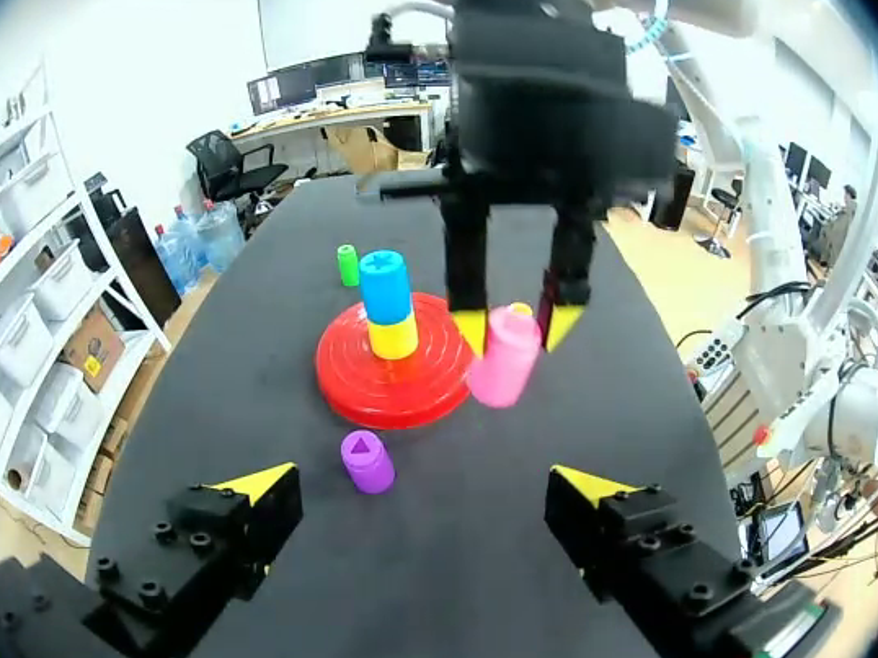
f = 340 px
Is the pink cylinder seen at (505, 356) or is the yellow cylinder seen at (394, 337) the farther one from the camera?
the yellow cylinder
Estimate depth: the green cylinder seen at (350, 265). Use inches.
approximately 17.4 in
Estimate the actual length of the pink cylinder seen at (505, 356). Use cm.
approximately 7.1 cm
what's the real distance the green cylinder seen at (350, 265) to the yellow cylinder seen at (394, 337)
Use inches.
approximately 6.8 in
